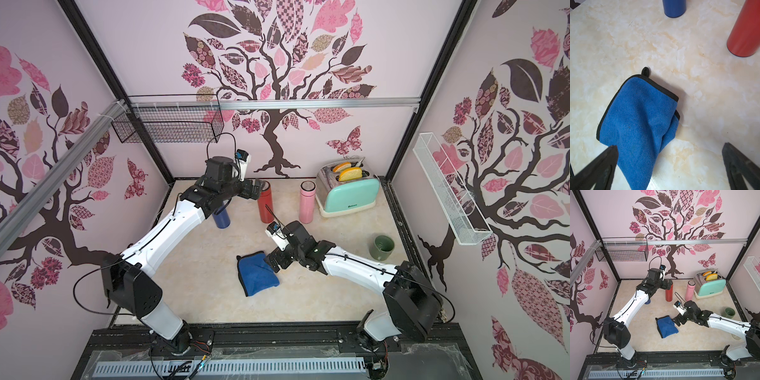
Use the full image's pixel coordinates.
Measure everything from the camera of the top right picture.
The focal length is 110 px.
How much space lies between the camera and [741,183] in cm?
7.6

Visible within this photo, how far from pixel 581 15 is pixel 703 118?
569mm

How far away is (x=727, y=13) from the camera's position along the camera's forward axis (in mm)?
300

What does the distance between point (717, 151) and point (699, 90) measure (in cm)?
12.3

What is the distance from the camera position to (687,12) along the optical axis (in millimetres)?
326

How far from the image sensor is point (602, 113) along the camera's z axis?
0.887 ft

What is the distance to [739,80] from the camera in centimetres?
24.6

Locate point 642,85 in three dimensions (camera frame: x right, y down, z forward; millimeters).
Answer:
(-46, -18, 224)

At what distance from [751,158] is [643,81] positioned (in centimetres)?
24.9

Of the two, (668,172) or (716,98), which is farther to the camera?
(716,98)

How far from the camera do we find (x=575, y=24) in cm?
41.0

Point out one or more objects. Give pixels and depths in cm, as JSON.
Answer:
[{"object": "cloth", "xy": [639, 118], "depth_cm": 19.5}]

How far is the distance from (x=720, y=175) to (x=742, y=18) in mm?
267

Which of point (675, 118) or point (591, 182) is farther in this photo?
point (675, 118)

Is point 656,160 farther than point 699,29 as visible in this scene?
No

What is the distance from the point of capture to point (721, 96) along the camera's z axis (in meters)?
0.238

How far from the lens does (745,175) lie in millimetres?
65

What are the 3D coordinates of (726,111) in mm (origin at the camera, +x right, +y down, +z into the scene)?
(134, 34, 225)
